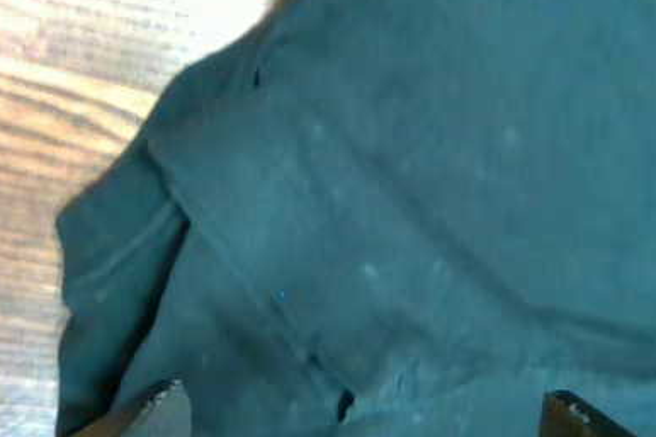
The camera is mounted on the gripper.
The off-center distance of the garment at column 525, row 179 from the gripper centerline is 0.066 meters right.
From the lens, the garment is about 0.228 meters away.
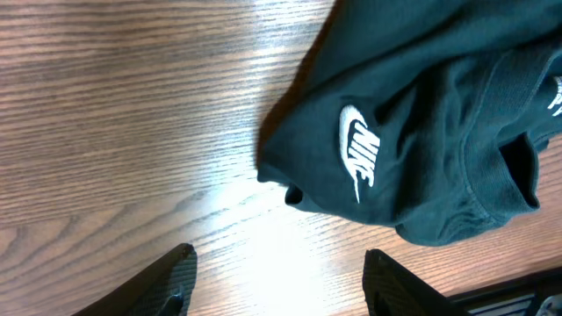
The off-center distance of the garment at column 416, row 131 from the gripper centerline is 0.085 meters right.
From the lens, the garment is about 0.178 meters away.
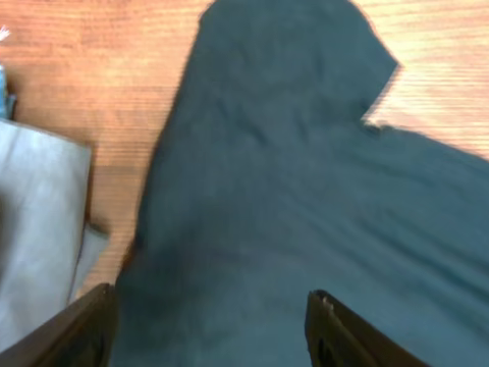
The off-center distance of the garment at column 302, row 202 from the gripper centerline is 0.067 meters right.
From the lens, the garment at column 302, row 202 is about 0.251 meters away.
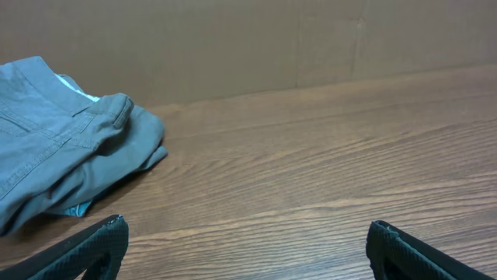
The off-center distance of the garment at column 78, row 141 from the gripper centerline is 0.212 meters left.
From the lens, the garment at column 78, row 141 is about 0.311 meters away.
